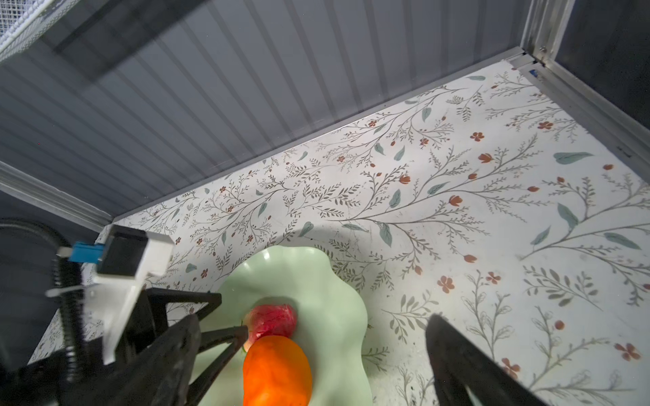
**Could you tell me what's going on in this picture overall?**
A black gripper reaches over a pale green plate holding a bright orange item and a reddish-pink one. The plate sits on a white surface printed with leafy branches and small reddish flowers. Grey ribbed panels and metal framing rise behind it.

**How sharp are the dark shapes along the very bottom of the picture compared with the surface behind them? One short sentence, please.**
They are blurry, while the surface behind them is in clearer focus.

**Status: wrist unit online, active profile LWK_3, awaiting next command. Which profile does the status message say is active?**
LWK_3

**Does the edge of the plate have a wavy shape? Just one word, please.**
Yes

**Please tell me the depth of the point at 272,320 as seen from the camera. I need it in inches.**
11.0 inches.

**Depth comparison between the orange fruit at 275,369 and the point at 301,231: which is farther?**
The point at 301,231.

**Depth estimate for the point at 236,338, please. I need it in inches.**
9.1 inches.

**What's the distance to the point at 178,264 from the camera position, in inches?**
18.8 inches.

